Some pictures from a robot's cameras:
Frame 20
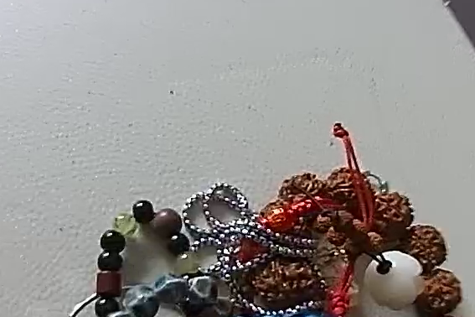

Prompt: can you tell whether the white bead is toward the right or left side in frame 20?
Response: right

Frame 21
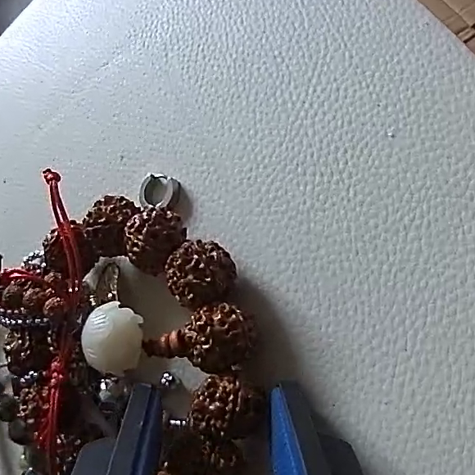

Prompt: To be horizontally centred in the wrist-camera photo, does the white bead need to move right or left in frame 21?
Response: right

